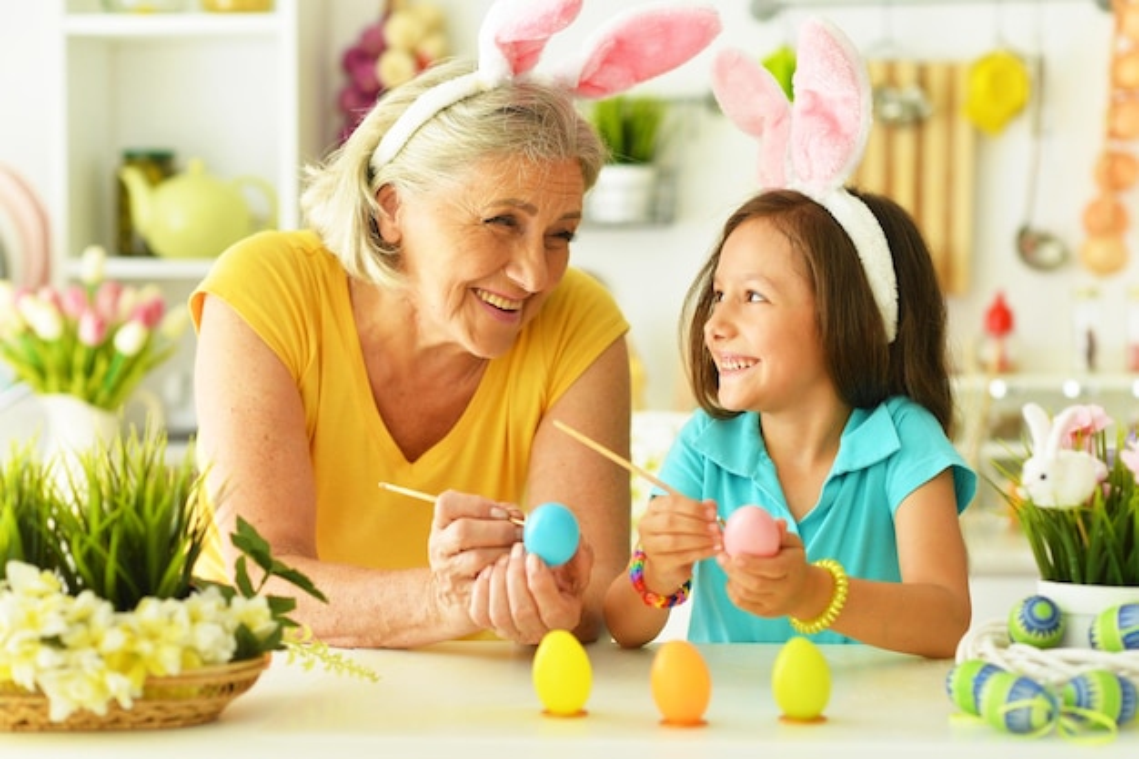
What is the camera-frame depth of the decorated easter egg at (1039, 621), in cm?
206.1
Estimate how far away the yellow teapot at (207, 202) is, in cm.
518.8
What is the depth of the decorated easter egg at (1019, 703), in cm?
194.1
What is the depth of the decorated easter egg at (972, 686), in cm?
198.2
